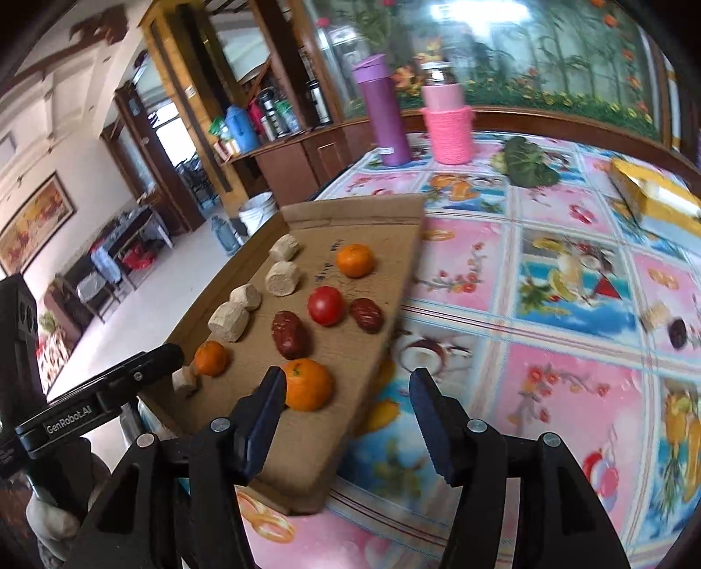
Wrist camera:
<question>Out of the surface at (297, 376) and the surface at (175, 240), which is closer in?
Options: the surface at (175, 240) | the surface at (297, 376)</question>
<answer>the surface at (297, 376)</answer>
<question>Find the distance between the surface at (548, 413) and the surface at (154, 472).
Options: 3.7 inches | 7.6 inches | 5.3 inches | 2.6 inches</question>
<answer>7.6 inches</answer>
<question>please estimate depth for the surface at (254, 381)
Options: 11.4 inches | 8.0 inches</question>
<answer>8.0 inches</answer>
